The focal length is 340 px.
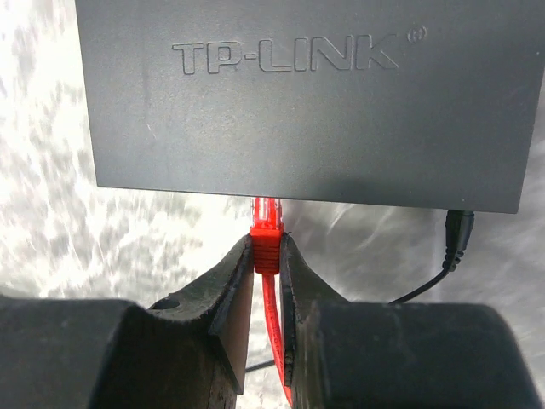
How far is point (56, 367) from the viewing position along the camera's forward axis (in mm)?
30

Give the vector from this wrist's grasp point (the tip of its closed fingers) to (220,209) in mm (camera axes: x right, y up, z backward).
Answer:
(-24, 15, -22)

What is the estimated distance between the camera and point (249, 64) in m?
0.11

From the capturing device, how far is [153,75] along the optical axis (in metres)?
0.12

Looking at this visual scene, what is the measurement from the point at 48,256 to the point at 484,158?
259mm

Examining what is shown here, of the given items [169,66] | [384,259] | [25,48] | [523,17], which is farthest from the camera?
[25,48]

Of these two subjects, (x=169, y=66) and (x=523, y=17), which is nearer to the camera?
(x=523, y=17)

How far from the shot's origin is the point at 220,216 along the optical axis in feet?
0.57

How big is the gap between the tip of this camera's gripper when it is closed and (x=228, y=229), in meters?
0.03

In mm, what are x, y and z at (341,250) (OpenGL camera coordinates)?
(29, -22, -155)

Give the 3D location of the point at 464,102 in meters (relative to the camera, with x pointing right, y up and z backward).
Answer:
(0.057, 0.031, -0.101)

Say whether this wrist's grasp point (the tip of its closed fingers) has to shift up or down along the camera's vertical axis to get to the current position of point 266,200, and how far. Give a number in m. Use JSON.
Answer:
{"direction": "up", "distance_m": 0.019}

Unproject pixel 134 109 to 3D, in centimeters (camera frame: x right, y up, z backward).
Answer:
(-5.3, 3.4, -12.3)

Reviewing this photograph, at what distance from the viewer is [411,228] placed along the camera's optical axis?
142 millimetres

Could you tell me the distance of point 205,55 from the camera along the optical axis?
0.374 ft

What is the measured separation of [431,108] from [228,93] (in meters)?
0.07

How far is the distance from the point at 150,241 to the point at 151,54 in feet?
0.36

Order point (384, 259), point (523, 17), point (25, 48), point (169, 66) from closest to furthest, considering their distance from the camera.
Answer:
1. point (523, 17)
2. point (169, 66)
3. point (384, 259)
4. point (25, 48)

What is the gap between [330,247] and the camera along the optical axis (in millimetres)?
156

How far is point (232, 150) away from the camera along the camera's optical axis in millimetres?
120

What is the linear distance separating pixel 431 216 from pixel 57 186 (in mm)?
214

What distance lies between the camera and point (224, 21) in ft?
0.36

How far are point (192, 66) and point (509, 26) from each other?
3.87 inches

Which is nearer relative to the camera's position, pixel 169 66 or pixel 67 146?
pixel 169 66

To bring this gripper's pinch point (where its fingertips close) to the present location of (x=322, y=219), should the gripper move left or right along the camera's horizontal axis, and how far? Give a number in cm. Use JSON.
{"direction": "right", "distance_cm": 2.5}

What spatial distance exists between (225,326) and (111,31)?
110mm
